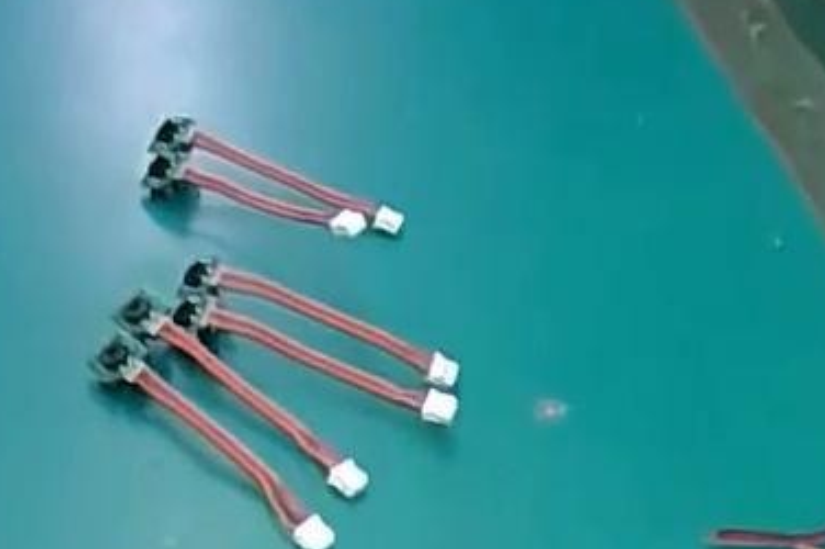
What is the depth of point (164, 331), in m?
0.35
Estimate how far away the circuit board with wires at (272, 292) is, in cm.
37.7
